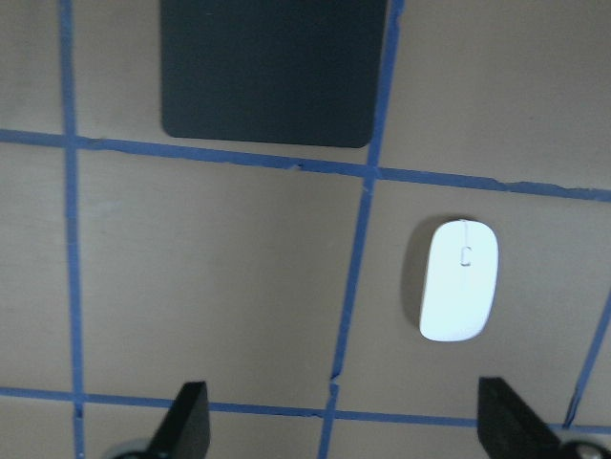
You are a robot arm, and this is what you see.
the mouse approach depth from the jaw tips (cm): 20.9
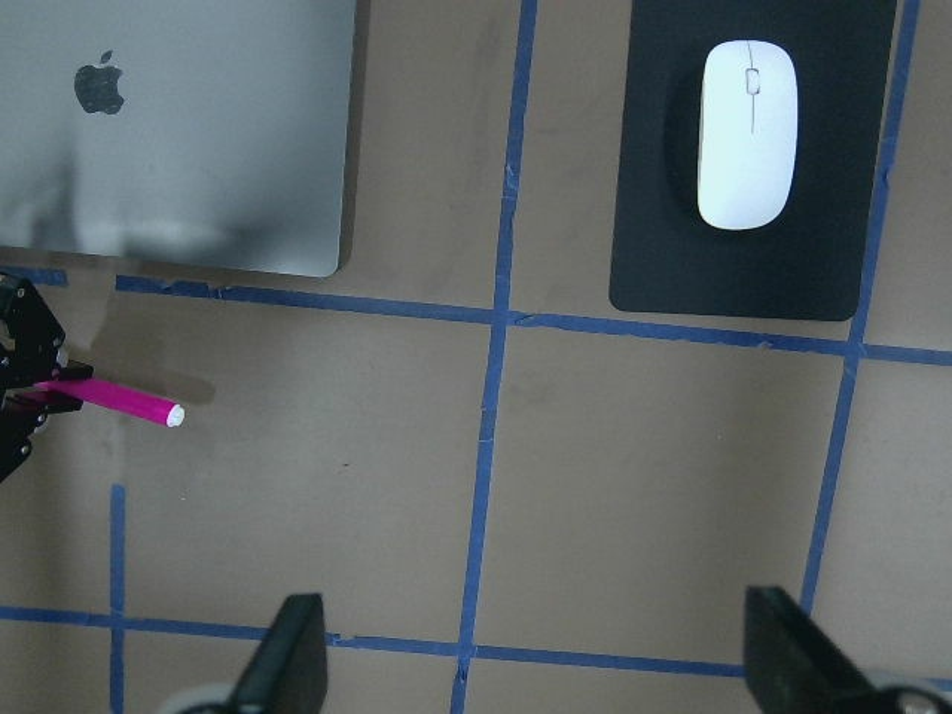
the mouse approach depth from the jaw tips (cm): 27.8
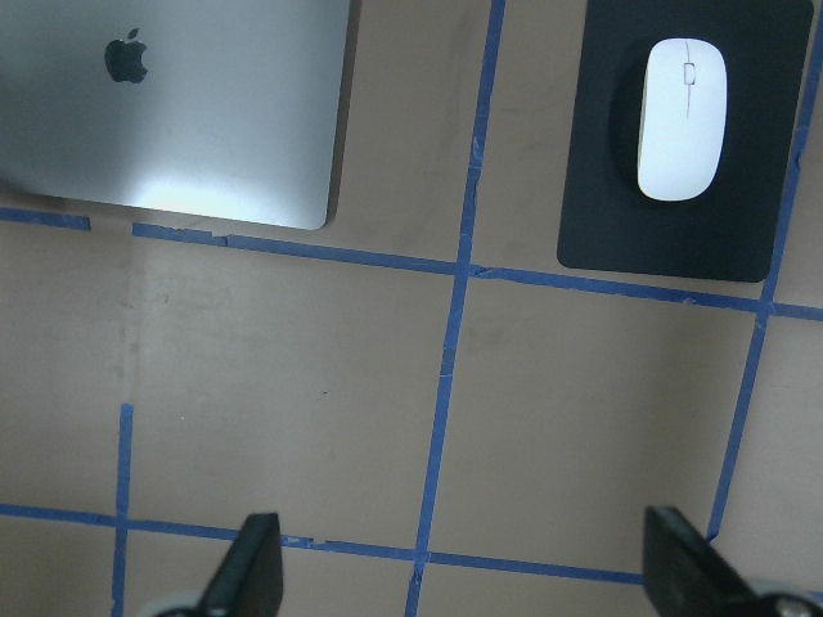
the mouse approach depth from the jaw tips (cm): 27.9
